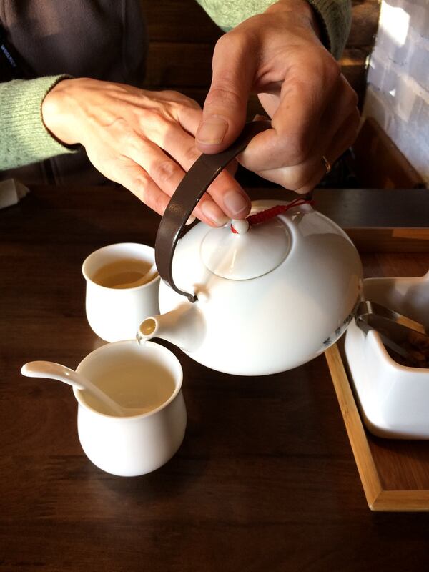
- Give me the width of the red cord on teapot at (x=272, y=212), please. Give it in meters. Reply in plain English.
- I'd say 0.007 m.
- Give me the width of the second white tea cup at (x=123, y=299), please. Give it in meters. Reply in plain English.
- I'd say 0.084 m.
- Give me the width of the white teapot at (x=251, y=280), please. Give it in meters. Reply in plain English.
- I'd say 0.144 m.
- What is the real-world size of the teapot lid at (x=245, y=249) at its longest? Give it in meters. Reply in plain English.
- 0.063 m, roughly.
- Quick one: depth of the second white tea cup at (x=123, y=299)? Give it in meters. Reply in plain English.
- Roughly 0.627 m.
- Using depth, how far is the white ceramic spoon at (x=75, y=382) from the second white tea cup at (x=123, y=299)? Give it in meters. Reply in plain English.
- Around 0.111 m.
